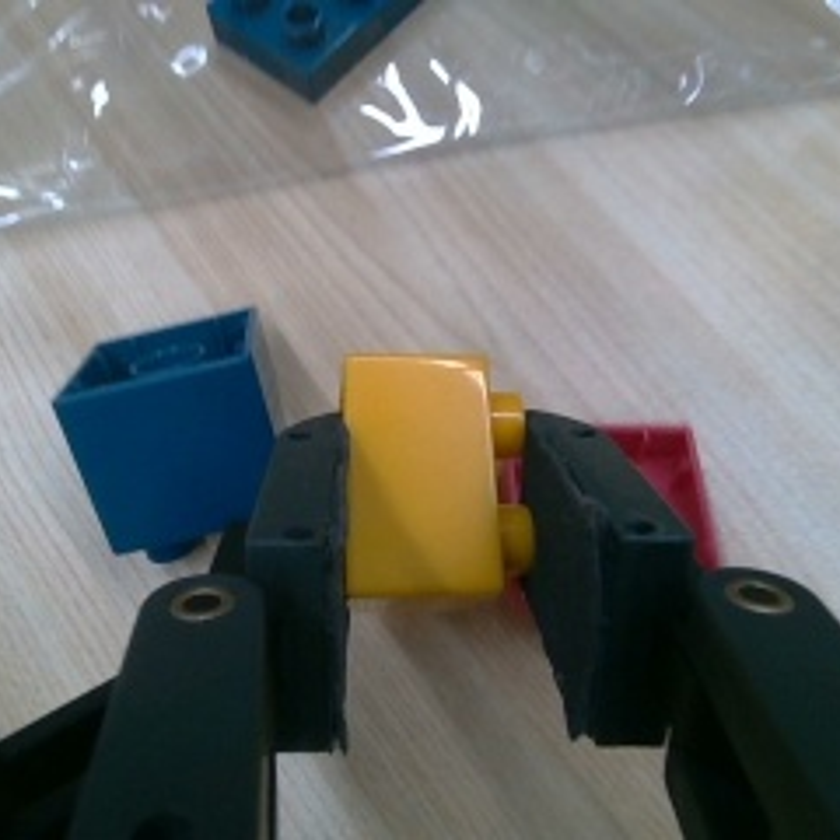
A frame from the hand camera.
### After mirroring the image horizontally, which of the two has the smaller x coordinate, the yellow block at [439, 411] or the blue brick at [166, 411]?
the yellow block

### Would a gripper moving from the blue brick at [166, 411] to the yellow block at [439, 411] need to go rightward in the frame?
yes

